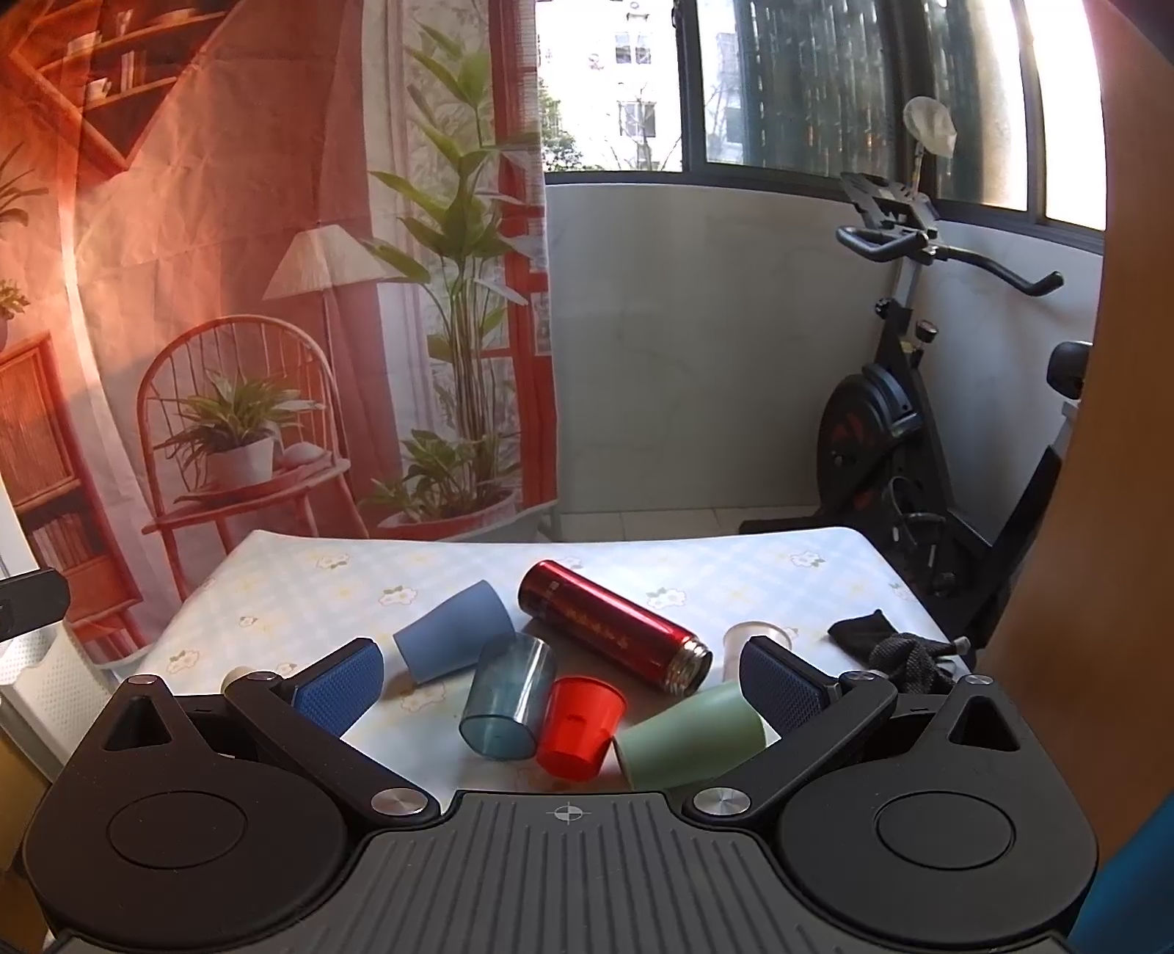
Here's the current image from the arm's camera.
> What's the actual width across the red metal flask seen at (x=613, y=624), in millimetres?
It's about 57 millimetres across.
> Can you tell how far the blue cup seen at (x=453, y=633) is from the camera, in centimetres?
Its depth is about 48.9 centimetres.
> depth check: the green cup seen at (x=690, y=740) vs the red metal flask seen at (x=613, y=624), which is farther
My answer is the red metal flask.
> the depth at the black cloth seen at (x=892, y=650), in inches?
I'd estimate 17.7 inches.
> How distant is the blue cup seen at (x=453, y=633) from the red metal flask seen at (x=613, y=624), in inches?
Approximately 5.7 inches.
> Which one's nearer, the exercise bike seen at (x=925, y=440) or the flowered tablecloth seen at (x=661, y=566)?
That would be the flowered tablecloth.
